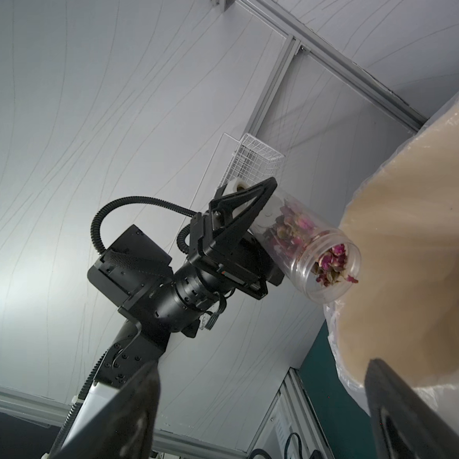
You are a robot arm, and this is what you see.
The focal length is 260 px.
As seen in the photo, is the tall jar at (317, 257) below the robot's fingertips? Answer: No
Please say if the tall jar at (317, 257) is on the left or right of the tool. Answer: Right
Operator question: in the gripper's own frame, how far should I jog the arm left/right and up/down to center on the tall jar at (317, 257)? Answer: Right 0.044 metres, then down 0.027 metres
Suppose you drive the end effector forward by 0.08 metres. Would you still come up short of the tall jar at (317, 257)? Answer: Yes
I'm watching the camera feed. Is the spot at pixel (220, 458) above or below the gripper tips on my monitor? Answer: Below
